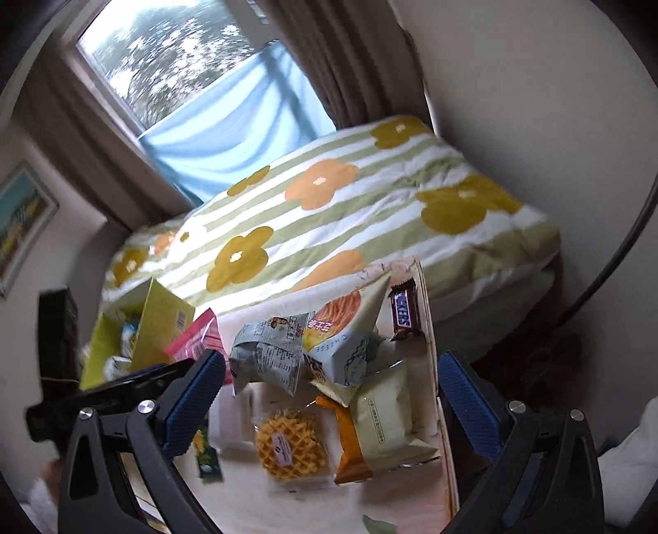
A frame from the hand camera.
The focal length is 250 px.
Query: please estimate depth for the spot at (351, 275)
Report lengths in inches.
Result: 14
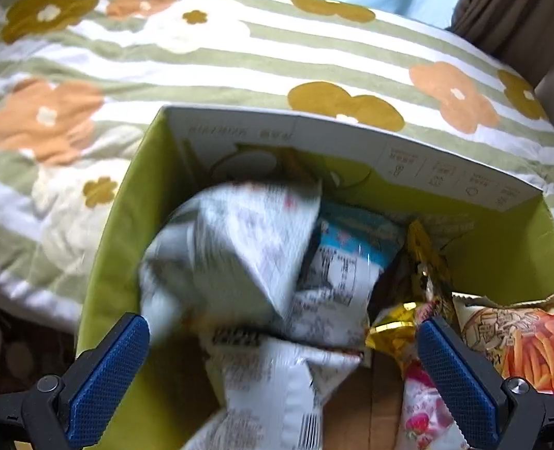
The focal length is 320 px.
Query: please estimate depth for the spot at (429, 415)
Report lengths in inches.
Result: 7
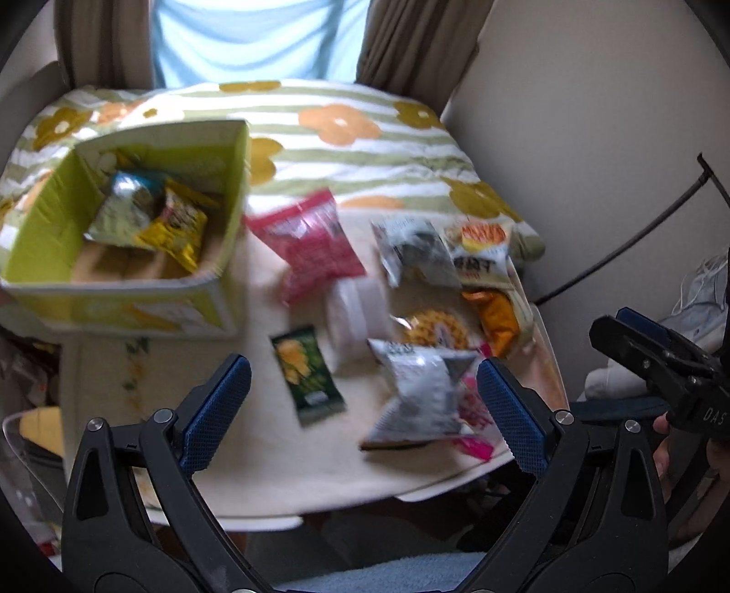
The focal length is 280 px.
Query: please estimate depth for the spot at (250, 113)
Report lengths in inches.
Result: 32
